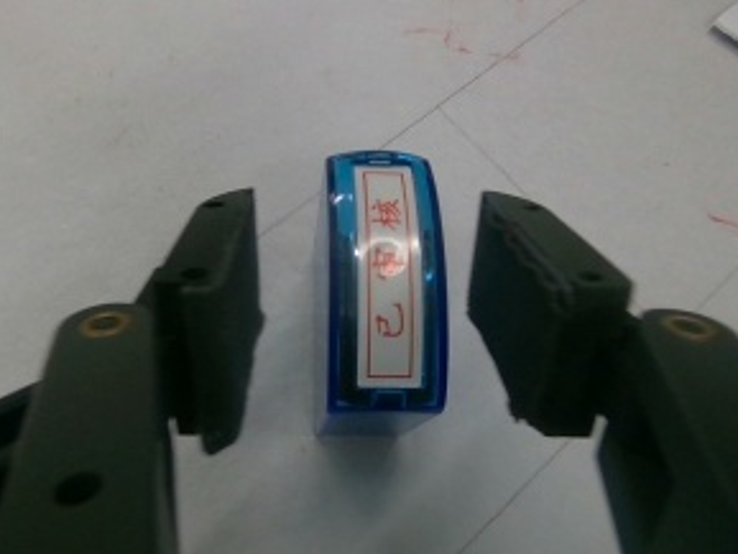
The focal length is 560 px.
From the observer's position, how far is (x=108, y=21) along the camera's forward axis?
16.7cm

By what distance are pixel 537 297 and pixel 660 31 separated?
148 mm

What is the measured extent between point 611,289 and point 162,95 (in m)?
0.136

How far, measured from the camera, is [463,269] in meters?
0.153

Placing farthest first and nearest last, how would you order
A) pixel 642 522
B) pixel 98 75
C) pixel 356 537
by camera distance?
pixel 98 75
pixel 356 537
pixel 642 522

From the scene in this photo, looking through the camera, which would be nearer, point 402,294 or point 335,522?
point 402,294

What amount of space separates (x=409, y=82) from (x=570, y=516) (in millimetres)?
128

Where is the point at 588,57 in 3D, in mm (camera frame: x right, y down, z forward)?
(69, -70, 182)

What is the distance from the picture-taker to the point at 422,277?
0.291ft

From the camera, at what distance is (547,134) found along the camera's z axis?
6.71 inches

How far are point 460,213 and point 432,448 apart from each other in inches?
2.55

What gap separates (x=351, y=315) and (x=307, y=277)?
6.3 cm

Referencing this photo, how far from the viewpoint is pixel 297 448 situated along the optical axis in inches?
5.22

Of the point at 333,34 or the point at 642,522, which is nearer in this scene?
the point at 642,522

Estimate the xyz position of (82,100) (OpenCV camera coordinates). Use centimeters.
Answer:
(-8.4, -5.2, 15.7)

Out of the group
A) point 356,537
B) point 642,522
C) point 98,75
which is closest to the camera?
point 642,522

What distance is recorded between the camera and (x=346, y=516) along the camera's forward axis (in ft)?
0.422

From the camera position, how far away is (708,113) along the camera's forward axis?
0.587ft

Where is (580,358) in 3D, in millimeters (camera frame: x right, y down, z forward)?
(31, 12, 83)

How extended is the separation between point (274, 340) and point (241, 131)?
0.207 ft

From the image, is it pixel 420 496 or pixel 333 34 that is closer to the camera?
pixel 420 496

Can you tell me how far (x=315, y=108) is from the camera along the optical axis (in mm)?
165

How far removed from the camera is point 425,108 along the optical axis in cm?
16.9
